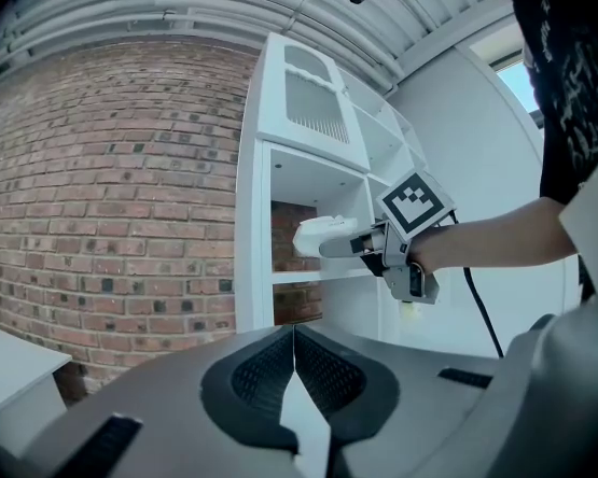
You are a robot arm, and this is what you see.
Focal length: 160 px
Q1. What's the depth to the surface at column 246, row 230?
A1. 280 mm

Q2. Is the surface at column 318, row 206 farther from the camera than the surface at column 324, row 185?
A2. yes

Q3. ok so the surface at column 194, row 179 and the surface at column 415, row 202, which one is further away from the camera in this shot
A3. the surface at column 194, row 179

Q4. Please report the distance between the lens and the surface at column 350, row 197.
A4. 440 mm

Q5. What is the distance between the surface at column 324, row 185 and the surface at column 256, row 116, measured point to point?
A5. 238 mm

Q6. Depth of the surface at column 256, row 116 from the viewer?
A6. 278 mm

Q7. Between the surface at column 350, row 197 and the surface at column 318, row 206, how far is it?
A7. 153 mm

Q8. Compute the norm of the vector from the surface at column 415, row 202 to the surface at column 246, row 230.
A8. 255 mm

